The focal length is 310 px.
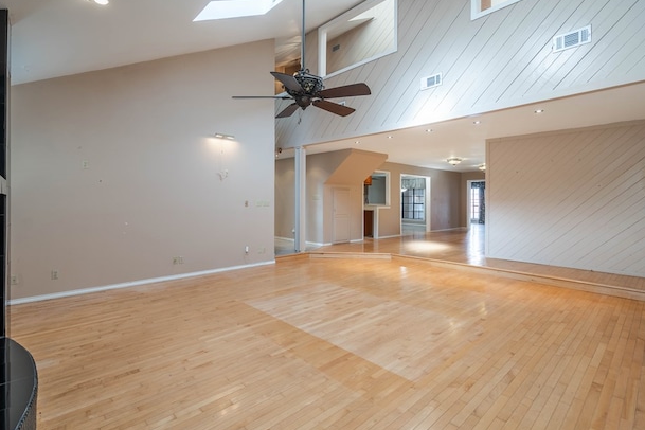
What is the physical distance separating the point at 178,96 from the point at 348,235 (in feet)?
19.0

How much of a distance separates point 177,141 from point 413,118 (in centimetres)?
410

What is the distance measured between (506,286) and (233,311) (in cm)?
428

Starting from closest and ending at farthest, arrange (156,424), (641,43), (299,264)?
(156,424)
(641,43)
(299,264)

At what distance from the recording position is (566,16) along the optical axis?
3767 millimetres

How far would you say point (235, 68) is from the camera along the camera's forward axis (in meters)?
6.03

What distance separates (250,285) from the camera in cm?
507

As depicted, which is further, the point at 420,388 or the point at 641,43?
the point at 641,43

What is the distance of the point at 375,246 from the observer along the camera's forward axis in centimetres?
850

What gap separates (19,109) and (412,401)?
558cm

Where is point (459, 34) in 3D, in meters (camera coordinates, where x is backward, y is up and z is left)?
(-4.71, 2.77, -2.09)

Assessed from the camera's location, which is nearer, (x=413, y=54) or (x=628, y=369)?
(x=628, y=369)

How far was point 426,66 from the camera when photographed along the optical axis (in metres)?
5.08

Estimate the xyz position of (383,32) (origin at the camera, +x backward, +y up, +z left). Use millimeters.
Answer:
(-6936, 4133, -1386)

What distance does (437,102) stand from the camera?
496cm

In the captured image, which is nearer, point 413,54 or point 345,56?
point 413,54

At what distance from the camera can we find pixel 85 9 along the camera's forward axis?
281 cm

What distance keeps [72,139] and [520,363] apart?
6001 mm

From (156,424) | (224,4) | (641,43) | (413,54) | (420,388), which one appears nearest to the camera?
(156,424)

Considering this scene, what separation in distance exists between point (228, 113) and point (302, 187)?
2522 mm

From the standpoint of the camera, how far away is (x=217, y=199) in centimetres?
587

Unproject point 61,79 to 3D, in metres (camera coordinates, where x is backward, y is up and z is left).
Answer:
(-4.28, 1.89, 3.65)

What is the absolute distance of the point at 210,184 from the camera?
5771mm
